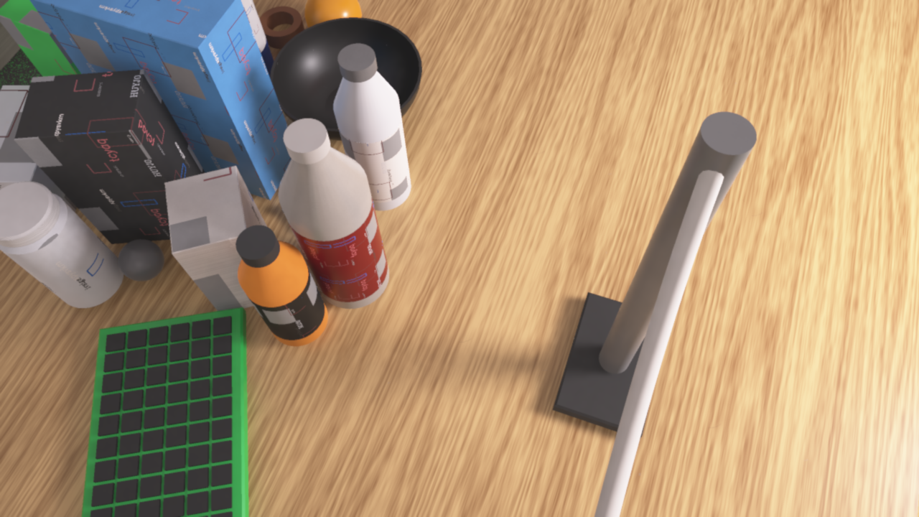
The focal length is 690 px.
Say the depth of the bottle at pixel 280,286.
=> 21.1 in.
how far away is the spot at pixel 851,261 from the bottle at pixel 280,286
=> 20.8 in.
I'm checking: the jar at pixel 56,245 further than 44 in from the camera?
=> No.
How far does the camera sit from the box at pixel 108,148?
=> 21.9 in.
Between the box at pixel 108,148 and the jar at pixel 56,245, how far is it?
=> 3.6 in.
